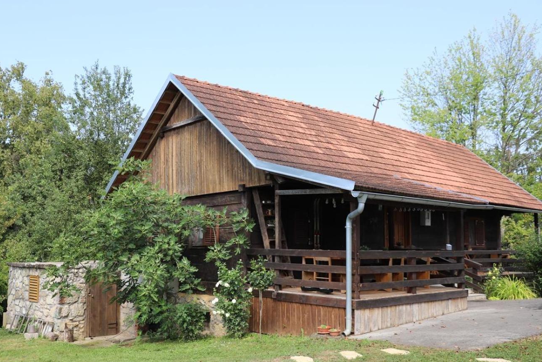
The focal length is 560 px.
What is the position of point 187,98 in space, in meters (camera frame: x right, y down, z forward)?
(-2.16, -2.11, 14.40)

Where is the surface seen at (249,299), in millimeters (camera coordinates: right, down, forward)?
(-455, 2489, 11772)

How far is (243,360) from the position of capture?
8803 millimetres

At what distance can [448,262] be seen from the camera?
46.6 ft

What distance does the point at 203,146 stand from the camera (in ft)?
45.5

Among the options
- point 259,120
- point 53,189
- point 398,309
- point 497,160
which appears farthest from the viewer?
point 497,160

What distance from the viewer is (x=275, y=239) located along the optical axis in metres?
11.9

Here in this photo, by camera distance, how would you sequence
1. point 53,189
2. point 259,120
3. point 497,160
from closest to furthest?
point 259,120 → point 53,189 → point 497,160

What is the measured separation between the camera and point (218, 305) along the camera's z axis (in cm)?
1162

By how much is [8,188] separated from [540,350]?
1804cm

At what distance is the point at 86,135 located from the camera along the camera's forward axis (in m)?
24.8

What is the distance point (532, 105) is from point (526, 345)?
78.6 ft

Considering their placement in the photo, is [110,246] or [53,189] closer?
[110,246]

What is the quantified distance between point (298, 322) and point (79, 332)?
711 centimetres

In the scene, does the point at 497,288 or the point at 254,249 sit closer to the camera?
the point at 254,249

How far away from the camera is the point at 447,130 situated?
104 ft

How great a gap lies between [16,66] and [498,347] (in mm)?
36521

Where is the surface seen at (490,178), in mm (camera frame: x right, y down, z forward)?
(7931, -94, 20645)

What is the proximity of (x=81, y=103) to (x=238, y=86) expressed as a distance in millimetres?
12362

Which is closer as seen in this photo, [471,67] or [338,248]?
[338,248]

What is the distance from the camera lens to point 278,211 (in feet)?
38.3

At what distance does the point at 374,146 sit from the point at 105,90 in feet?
46.6

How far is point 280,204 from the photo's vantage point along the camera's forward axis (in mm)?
11987
